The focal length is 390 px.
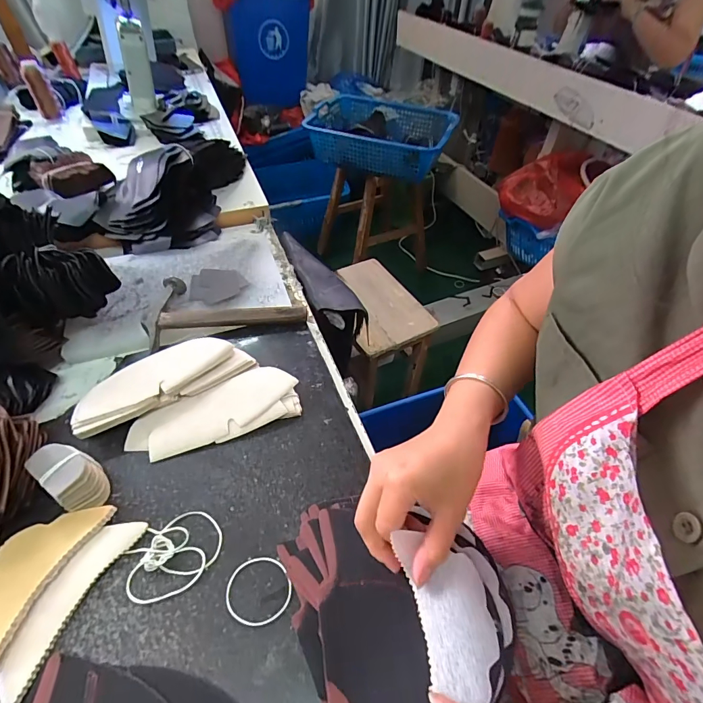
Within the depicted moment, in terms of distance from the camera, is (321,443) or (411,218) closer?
(321,443)

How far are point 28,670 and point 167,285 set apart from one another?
41.2cm

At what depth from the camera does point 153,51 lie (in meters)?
1.172

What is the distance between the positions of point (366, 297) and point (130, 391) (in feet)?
2.244

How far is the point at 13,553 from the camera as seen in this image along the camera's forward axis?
33.3cm

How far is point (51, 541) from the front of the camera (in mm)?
339

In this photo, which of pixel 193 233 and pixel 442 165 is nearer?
pixel 193 233

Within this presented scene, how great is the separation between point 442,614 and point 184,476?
26.9cm

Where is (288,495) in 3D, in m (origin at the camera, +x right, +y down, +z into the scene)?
(-0.063, 0.143, 0.389)

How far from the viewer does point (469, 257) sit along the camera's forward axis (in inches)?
67.44

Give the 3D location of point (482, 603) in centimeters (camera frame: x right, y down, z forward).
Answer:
(9.4, 18.0, 27.9)

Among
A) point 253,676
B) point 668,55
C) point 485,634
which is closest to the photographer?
point 485,634

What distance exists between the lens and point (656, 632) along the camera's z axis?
18.9cm

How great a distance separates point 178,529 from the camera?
358 mm

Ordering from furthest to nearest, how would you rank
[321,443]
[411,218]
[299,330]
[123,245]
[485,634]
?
1. [411,218]
2. [123,245]
3. [299,330]
4. [321,443]
5. [485,634]

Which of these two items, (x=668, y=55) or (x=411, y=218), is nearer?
(x=668, y=55)

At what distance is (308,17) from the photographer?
161.7 centimetres

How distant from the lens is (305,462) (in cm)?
41.2

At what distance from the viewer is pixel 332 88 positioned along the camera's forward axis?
171.5 cm

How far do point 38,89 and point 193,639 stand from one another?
117.1 centimetres

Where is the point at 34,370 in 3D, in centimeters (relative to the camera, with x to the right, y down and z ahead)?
(-37.9, 2.2, 46.8)

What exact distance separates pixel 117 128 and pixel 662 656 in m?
1.176

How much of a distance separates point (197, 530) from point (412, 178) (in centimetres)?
117.1
